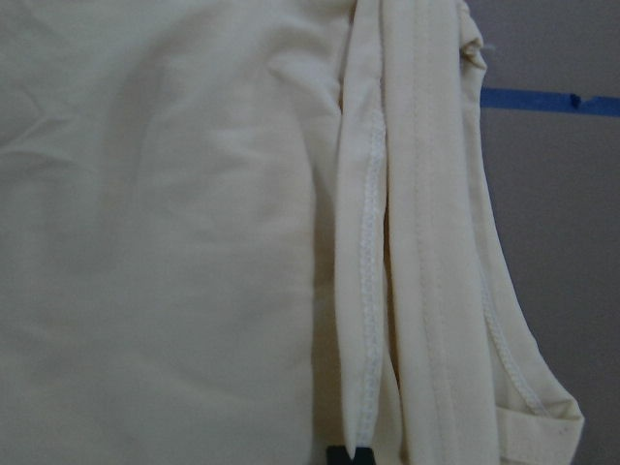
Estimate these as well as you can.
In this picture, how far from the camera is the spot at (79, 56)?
18.8 cm.

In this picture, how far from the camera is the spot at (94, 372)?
16.1 cm.

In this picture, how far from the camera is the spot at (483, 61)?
21.2 cm.

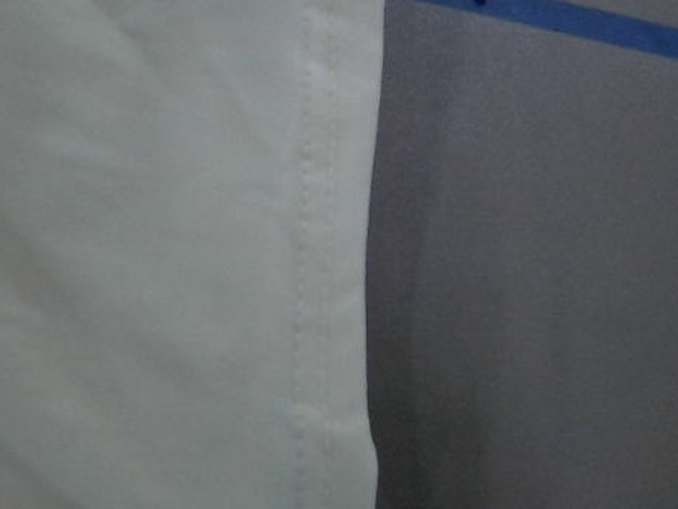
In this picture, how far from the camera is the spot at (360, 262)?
17.1 cm.

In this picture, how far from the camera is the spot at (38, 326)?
16.1 cm.

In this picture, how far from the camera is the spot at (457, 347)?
17.7 cm.

